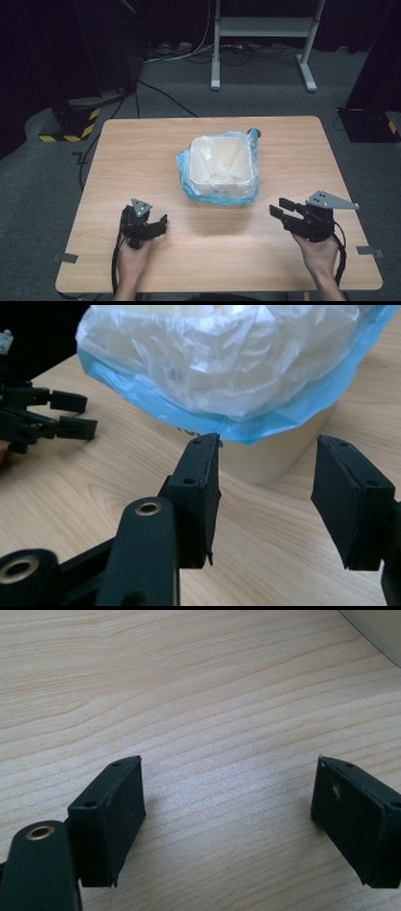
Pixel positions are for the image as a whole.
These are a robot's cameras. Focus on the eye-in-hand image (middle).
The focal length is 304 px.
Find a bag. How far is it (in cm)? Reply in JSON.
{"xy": [240, 355], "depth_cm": 15.1}
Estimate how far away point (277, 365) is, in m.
0.160
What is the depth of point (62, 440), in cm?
36.1
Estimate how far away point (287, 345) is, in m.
0.158
